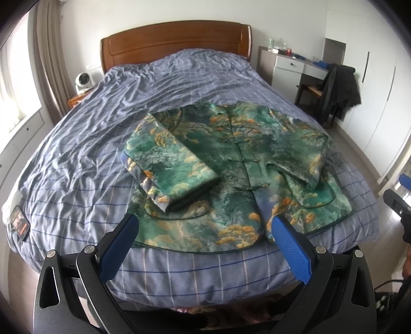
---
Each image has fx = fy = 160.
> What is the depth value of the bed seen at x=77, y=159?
468 millimetres
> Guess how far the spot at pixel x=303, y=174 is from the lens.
348 millimetres
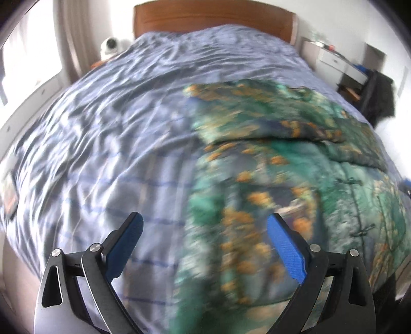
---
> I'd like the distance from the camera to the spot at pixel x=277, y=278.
129 millimetres
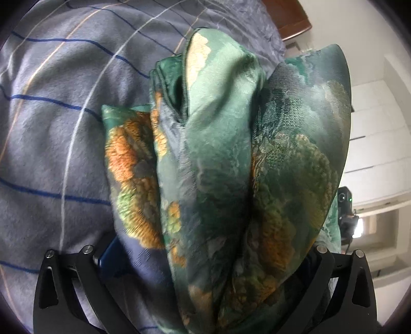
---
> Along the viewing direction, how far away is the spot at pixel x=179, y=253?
71 millimetres
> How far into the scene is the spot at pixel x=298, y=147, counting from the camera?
66 millimetres
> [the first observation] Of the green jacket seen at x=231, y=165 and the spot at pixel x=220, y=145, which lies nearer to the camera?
the green jacket seen at x=231, y=165
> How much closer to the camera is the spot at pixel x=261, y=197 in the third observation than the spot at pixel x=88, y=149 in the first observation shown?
409 millimetres
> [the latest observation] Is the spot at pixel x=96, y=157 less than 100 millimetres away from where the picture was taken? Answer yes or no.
yes
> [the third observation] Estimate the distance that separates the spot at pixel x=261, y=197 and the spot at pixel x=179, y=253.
51 millimetres
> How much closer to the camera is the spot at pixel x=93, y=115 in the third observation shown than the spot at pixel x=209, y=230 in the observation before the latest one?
99 millimetres
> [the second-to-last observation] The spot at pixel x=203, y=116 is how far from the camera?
271 millimetres
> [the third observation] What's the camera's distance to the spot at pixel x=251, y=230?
83 millimetres
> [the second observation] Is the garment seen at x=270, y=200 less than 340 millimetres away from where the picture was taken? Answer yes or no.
yes
